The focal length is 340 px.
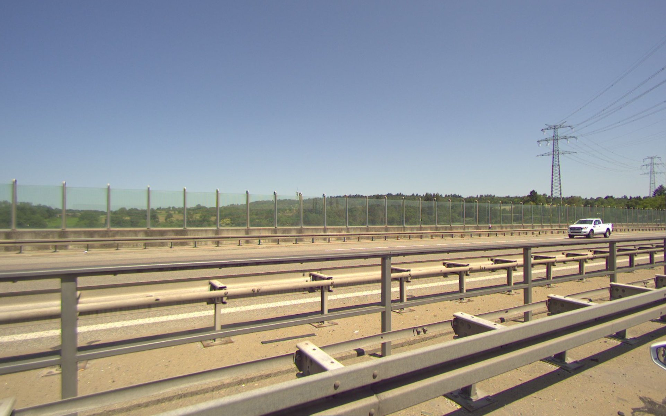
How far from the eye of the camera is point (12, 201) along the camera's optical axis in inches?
683

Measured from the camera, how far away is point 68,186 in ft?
61.3

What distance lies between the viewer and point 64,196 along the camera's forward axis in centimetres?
1852

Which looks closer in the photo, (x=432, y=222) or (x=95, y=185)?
(x=95, y=185)

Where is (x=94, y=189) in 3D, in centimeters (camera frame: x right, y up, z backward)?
(-1331, 98, -1920)

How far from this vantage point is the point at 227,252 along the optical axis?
16385 millimetres

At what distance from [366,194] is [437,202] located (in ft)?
27.3

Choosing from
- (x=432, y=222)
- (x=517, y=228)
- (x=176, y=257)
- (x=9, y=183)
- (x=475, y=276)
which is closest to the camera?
(x=475, y=276)

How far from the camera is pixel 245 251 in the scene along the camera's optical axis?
666 inches

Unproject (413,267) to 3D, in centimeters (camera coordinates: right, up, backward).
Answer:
(132, -95, -562)

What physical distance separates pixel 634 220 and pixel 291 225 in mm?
60850

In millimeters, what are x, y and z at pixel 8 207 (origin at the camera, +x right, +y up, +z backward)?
(-16405, 13, -17384)

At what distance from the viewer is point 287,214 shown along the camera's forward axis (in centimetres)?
5909

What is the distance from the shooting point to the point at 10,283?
8.13m

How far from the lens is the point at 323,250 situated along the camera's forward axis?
1685cm

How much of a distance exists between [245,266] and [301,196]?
14.6m

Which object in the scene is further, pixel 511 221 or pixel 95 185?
pixel 511 221

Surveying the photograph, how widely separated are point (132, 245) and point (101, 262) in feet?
25.3

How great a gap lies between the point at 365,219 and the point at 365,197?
5.70ft

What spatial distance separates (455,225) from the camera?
33.8m

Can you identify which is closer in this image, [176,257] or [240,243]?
[176,257]

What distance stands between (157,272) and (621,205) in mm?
67395

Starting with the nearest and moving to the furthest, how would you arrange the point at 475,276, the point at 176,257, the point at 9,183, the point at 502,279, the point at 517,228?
the point at 502,279 → the point at 475,276 → the point at 176,257 → the point at 9,183 → the point at 517,228
